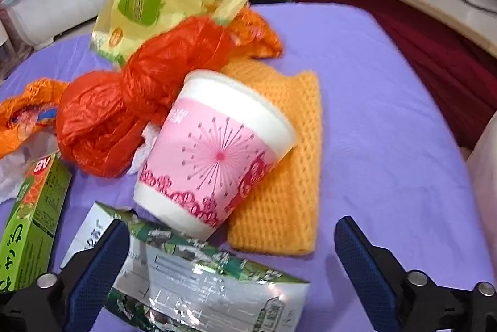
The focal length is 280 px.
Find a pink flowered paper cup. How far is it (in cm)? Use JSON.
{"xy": [214, 155], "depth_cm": 14.2}
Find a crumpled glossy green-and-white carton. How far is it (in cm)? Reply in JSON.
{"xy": [205, 304], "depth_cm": 10.4}
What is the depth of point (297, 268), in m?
0.149
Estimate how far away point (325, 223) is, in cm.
16.5
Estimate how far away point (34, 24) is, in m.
0.496
